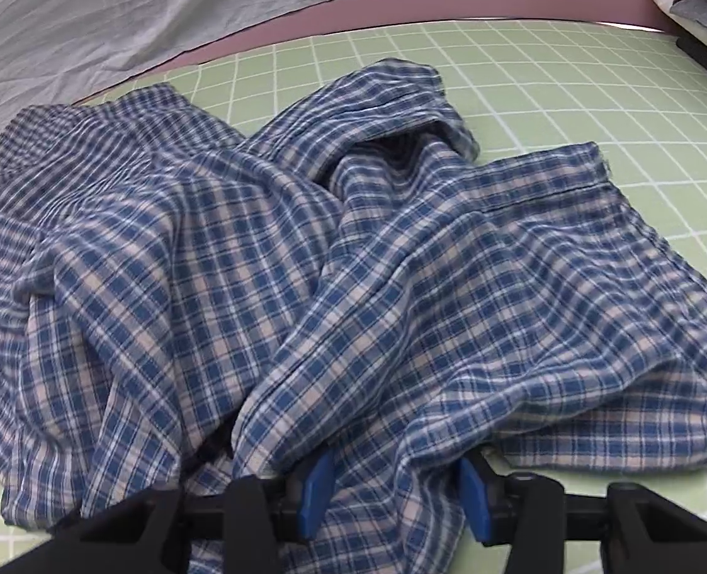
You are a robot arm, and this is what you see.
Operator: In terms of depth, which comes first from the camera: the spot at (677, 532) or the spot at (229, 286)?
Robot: The spot at (677, 532)
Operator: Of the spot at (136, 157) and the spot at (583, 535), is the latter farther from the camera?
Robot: No
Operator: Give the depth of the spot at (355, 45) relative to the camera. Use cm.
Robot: 41.3 centimeters
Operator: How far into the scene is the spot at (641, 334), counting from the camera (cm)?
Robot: 13.0 centimeters
